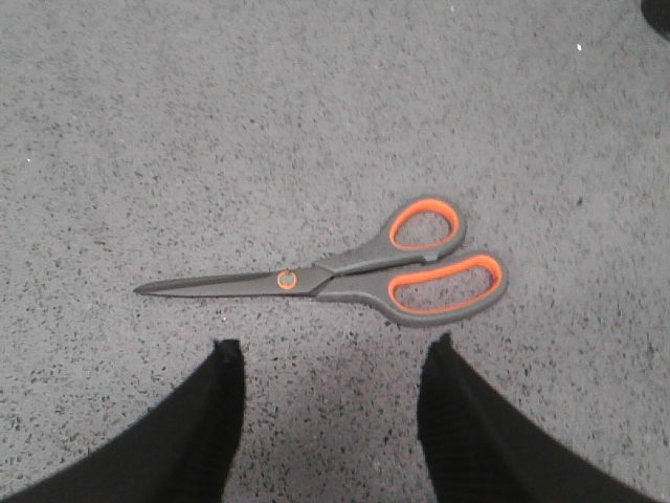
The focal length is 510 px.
From the wrist camera view, how far is the scissors from the fingertips? Answer: around 166 millimeters
